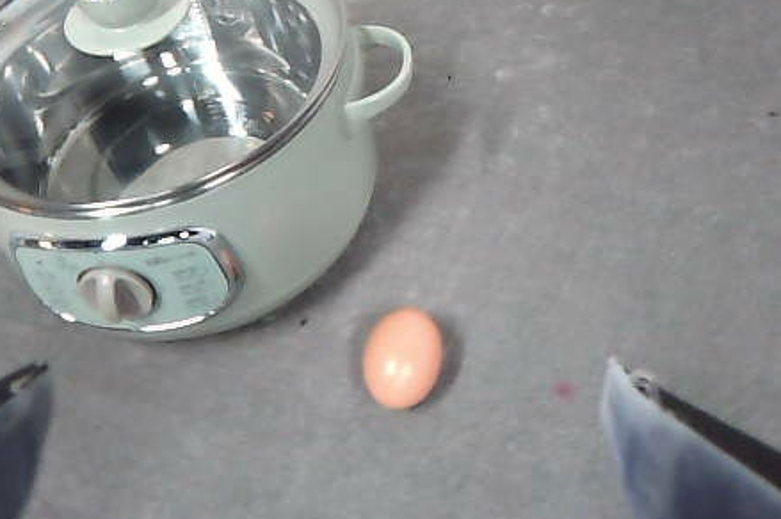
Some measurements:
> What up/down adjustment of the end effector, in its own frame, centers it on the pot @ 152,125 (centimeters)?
The TCP, moving up or down in the tool frame to center on the pot @ 152,125, needs to go 5.9 centimeters down.
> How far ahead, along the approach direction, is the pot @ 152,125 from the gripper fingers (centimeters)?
Still 42.4 centimeters.
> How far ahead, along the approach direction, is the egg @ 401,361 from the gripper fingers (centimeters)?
About 25.6 centimeters along the axis.
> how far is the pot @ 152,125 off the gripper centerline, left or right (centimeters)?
That's 13.3 centimeters to the left.
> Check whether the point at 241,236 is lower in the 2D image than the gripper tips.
No.
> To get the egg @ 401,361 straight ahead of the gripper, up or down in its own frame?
In the tool frame, the vertical direction toward the egg @ 401,361 is down.
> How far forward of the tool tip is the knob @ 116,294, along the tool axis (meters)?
Looks like 0.255 meters.
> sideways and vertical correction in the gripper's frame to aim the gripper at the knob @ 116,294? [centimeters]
The gripper should go 11.7 centimeters to the left and 10.6 centimeters down.
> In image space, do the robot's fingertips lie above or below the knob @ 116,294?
In the picture, the robot's fingertips are below the knob @ 116,294.
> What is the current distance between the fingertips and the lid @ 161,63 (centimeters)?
About 43.6 centimeters.
